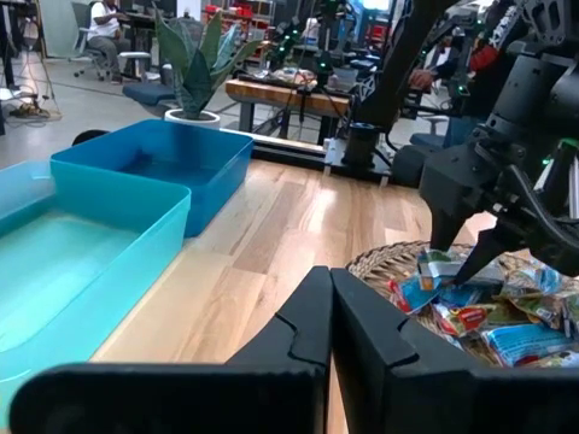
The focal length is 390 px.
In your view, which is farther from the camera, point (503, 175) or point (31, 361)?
point (503, 175)

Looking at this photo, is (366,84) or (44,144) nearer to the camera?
(366,84)

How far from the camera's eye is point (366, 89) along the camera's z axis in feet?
2.182

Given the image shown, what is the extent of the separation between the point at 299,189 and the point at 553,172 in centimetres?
48.7

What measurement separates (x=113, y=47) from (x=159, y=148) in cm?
411.7

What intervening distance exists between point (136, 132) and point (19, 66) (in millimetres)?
3931

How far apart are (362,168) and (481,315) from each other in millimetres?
442

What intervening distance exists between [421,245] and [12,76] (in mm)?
4150

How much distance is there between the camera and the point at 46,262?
377 mm

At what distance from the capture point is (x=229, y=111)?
2.605m

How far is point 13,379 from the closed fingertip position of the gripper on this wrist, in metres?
0.211

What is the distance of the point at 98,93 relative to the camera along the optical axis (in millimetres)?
4335

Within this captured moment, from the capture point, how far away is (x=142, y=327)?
31.9 cm

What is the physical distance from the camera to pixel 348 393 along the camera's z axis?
80 millimetres

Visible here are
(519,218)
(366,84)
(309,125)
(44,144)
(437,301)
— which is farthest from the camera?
(44,144)

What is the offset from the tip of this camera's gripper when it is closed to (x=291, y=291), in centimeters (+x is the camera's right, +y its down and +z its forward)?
(-1.1, 5.4, 28.2)

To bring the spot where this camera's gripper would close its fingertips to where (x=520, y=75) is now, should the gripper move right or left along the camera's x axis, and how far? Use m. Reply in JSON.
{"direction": "right", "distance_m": 0.163}

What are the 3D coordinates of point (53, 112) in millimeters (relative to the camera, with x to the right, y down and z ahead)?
(-2032, -899, 3404)

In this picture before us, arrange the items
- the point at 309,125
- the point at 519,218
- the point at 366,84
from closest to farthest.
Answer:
1. the point at 519,218
2. the point at 366,84
3. the point at 309,125

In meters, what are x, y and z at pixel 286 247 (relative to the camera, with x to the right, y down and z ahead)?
(-0.003, 0.037, 0.472)

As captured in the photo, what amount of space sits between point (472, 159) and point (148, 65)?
4498 mm

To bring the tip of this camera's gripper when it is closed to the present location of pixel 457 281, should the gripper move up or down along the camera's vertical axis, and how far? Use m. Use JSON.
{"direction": "down", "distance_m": 0.042}

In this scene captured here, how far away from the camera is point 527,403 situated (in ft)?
0.111

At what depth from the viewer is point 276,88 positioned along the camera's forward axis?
1554 mm

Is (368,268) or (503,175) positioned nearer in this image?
(503,175)

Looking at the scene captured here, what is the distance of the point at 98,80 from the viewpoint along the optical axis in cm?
445.4

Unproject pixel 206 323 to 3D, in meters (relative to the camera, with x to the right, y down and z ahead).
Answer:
(-0.070, 0.091, 0.334)
